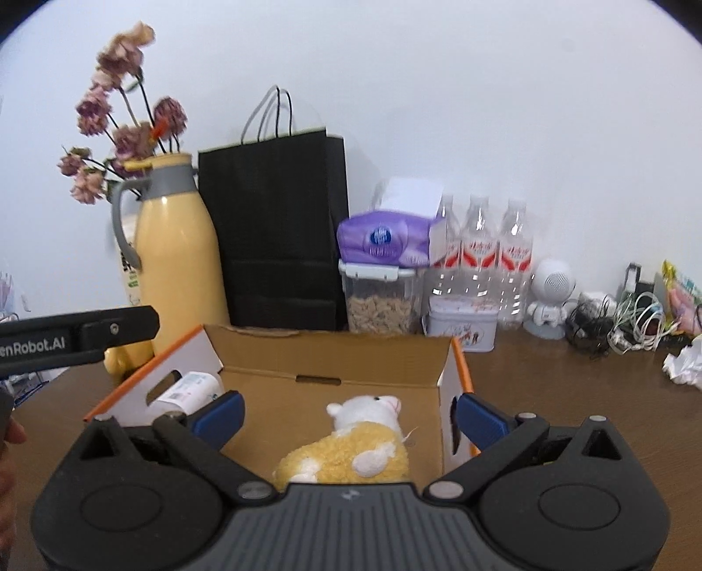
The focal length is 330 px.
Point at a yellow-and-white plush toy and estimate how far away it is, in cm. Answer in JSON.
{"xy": [364, 450], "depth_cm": 20.9}
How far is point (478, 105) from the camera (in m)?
0.443
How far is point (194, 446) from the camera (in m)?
0.070
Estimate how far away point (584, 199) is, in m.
0.457
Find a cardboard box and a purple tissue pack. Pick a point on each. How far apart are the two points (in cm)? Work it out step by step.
Cardboard box: at (288, 375), depth ~ 42.0 cm
Purple tissue pack: at (376, 236), depth ~ 43.7 cm
Offset in the image plane ~ 22.0 cm
Depth offset = 43.7 - 42.0 = 1.7 cm
Distance = sqrt(offset in the image plane**2 + depth offset**2) = sqrt(22.0**2 + 1.7**2) = 22.1 cm
